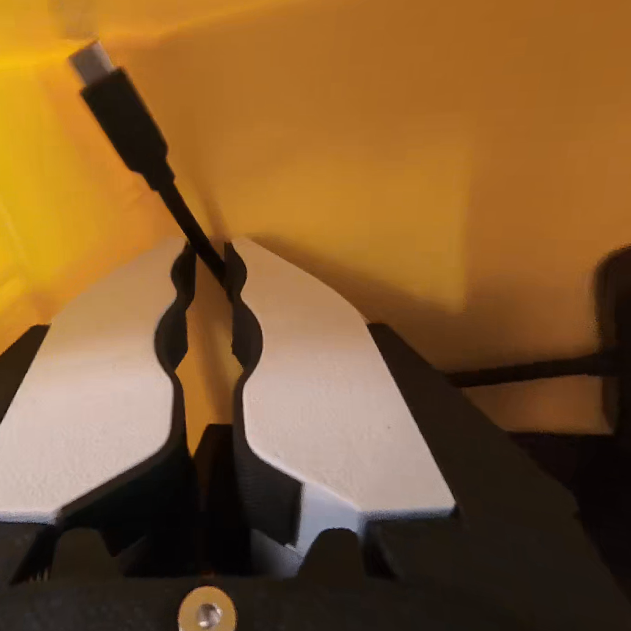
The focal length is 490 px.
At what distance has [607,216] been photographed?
0.427 ft

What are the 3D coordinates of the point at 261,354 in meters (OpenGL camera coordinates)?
(-0.011, -0.007, -0.089)

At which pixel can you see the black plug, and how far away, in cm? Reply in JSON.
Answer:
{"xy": [127, 126], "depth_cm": 9.4}

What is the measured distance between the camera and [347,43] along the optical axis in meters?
0.110

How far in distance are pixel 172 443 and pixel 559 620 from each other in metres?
0.049

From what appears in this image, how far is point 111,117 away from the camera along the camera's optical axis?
0.091m

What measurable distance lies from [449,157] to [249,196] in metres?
0.050

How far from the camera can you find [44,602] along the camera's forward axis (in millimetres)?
48

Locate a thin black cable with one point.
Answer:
[184, 213]

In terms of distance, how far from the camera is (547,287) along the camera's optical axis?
0.465 feet

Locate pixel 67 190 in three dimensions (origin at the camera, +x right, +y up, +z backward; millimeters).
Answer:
(-59, 30, -103)

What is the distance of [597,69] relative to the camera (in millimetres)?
112

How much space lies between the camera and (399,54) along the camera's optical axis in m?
0.111

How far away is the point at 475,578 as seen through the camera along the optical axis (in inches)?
2.51
